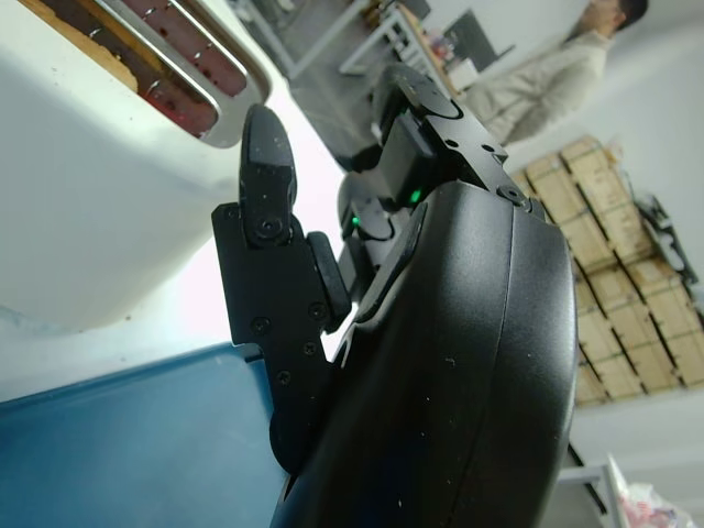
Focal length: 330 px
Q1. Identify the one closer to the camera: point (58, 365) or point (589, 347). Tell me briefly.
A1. Between point (58, 365) and point (589, 347), the one closer to the camera is point (58, 365).

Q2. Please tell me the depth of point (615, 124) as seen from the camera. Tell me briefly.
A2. The z-distance from the camera to point (615, 124) is 2.4 metres.

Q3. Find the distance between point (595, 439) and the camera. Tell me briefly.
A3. Seen from the camera, point (595, 439) lies at a depth of 2.8 metres.

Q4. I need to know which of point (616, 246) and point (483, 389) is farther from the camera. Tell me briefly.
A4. Checking point (616, 246) against point (483, 389), the farther from the camera turns out to be point (616, 246).

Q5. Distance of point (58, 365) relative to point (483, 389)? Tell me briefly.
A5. The distance of point (483, 389) from point (58, 365) is about 0.2 metres.

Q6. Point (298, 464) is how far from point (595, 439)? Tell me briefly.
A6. A string stretched from point (595, 439) to point (298, 464) would measure 3.8 metres.

